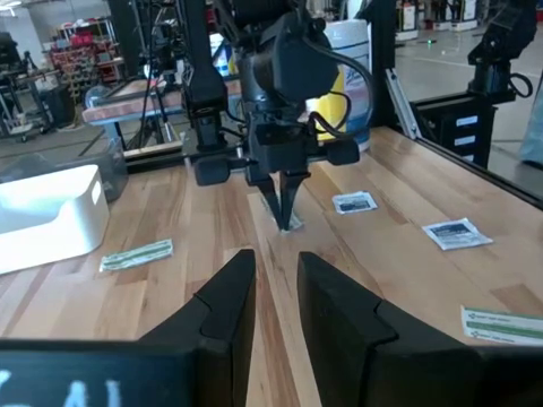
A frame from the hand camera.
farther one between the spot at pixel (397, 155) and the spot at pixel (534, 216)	the spot at pixel (397, 155)
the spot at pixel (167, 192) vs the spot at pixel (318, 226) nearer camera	the spot at pixel (318, 226)
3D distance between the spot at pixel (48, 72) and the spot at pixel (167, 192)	488.6 centimetres
